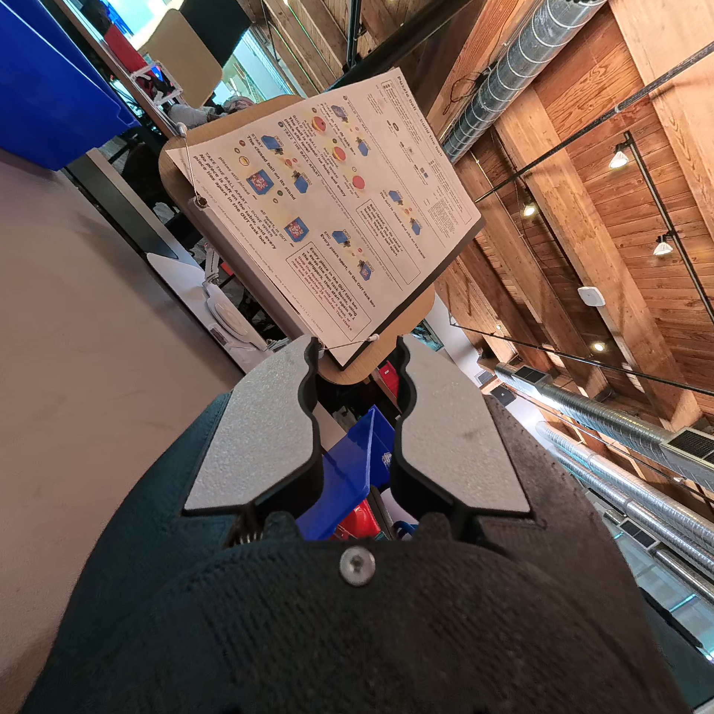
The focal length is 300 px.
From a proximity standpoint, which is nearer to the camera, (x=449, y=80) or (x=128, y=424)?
(x=128, y=424)

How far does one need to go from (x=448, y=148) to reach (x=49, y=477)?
379.0cm

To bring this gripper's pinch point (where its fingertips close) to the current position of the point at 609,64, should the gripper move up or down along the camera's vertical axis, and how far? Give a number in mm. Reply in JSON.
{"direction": "up", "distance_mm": 2108}

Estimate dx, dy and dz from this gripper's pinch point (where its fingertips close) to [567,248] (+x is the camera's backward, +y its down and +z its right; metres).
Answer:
(-2.990, -1.127, 2.204)

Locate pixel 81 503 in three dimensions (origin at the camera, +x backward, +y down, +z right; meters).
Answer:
(-0.140, 0.069, -0.129)

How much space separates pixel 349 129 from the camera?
1.377ft

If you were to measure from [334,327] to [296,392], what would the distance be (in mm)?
284

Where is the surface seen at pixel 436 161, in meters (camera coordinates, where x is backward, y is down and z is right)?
(-0.524, -0.341, 0.139)

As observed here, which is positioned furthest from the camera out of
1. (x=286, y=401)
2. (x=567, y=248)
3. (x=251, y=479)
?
(x=567, y=248)

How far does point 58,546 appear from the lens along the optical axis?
4.87 inches

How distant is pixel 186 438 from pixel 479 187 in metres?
4.958

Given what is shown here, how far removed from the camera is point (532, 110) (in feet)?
9.105

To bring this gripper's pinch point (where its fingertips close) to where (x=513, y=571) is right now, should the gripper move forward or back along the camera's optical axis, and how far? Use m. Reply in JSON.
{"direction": "back", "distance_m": 0.095}

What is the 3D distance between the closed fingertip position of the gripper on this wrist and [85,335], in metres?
0.201

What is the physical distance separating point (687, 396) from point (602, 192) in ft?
8.587

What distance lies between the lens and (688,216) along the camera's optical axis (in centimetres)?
238.6

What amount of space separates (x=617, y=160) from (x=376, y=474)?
10.755 ft

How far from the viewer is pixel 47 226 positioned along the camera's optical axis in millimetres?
251

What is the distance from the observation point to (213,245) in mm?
330

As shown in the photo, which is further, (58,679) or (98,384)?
(98,384)

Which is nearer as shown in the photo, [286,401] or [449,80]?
[286,401]

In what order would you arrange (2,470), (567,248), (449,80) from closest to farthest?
(2,470)
(449,80)
(567,248)

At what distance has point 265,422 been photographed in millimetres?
82

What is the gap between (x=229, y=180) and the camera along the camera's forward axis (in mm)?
329

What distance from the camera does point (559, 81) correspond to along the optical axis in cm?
252.7

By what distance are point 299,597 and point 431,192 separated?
565 mm

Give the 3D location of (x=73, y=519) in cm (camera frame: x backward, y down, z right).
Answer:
(-13.4, 7.3, -12.6)
